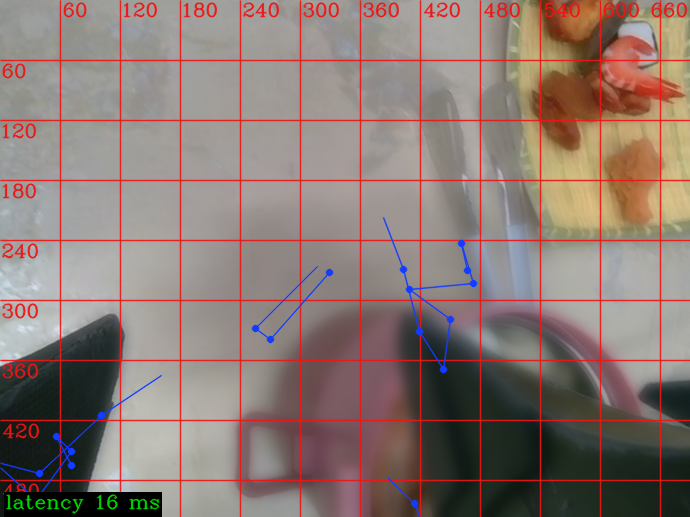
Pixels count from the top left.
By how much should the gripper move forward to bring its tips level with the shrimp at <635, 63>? 0.318 m
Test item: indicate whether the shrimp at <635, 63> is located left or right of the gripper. Right
